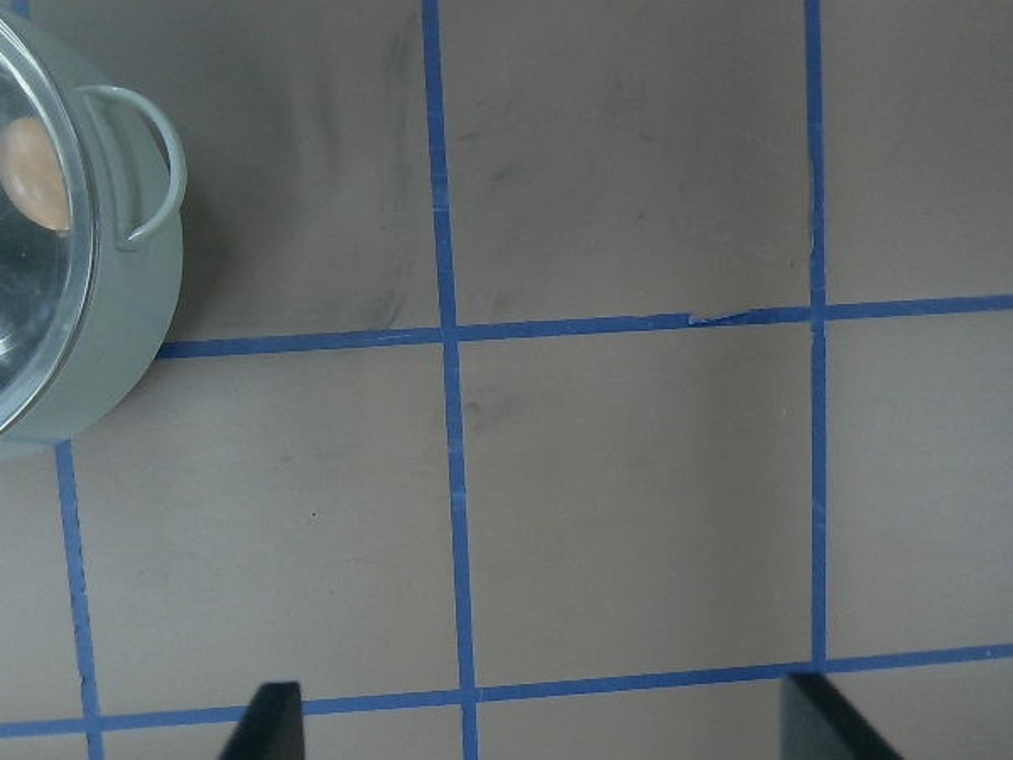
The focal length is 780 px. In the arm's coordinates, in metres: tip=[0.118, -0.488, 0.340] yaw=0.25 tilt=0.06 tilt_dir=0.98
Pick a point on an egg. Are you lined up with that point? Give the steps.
Egg: at (27, 168)
Where the gripper would land: (473, 469)
Offset right in the image ≈ -0.224 m
Offset up in the image ≈ 0.170 m
Image right, in the arm's axes = (cos(yaw), sin(yaw)) = (cos(0.25), sin(0.25)) = (0.969, 0.247)
Image up, in the arm's axes = (-sin(yaw), cos(yaw)) = (-0.247, 0.969)
Move = offset right × image right + offset up × image up = -0.224 × (0.969, 0.247) + 0.170 × (-0.247, 0.969) = (-0.259, 0.109) m
Target = tip + move = (0.118, -0.488) + (-0.259, 0.109) = (-0.141, -0.379) m
Length of the move = √((-0.259)² + 0.109²) = 0.281 m
Lined up (within 0.02 m)? 0.281 ≥ 0.02, so no
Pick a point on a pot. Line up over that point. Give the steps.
Pot: at (27, 325)
Where the gripper would land: (473, 469)
Offset right in the image ≈ -0.247 m
Offset up in the image ≈ 0.094 m
Image right, in the arm's axes = (cos(yaw), sin(yaw)) = (cos(0.25), sin(0.25)) = (0.969, 0.247)
Image up, in the arm's axes = (-sin(yaw), cos(yaw)) = (-0.247, 0.969)
Move = offset right × image right + offset up × image up = -0.247 × (0.969, 0.247) + 0.094 × (-0.247, 0.969) = (-0.263, 0.030) m
Target = tip + move = (0.118, -0.488) + (-0.263, 0.030) = (-0.145, -0.458) m
Length of the move = √((-0.263)² + 0.030²) = 0.265 m
Lined up before the move (within 0.02 m)? 0.265 ≥ 0.02, so no
